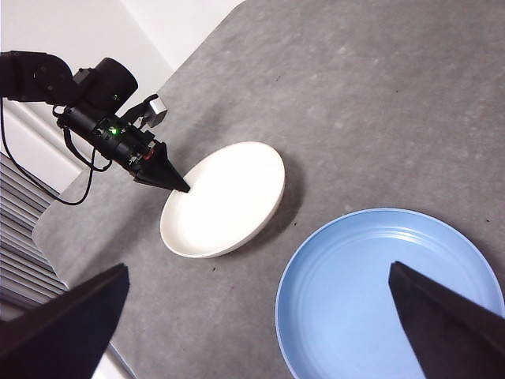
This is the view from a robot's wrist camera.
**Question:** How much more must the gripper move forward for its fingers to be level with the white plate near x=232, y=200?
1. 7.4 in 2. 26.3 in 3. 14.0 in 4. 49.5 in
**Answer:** 3

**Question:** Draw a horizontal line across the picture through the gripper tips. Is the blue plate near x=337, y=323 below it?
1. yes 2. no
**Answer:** 1

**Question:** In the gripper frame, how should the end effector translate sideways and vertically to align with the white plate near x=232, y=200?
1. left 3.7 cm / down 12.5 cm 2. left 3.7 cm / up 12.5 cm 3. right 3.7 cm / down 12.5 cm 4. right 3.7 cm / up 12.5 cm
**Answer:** 1

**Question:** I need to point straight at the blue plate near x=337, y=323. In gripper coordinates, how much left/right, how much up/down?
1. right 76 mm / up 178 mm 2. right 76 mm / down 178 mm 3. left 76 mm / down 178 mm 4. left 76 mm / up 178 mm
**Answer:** 2

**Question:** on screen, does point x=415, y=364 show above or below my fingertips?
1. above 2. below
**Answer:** 2

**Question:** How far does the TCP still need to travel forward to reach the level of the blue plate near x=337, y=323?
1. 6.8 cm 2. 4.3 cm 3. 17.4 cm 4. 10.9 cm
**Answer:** 3

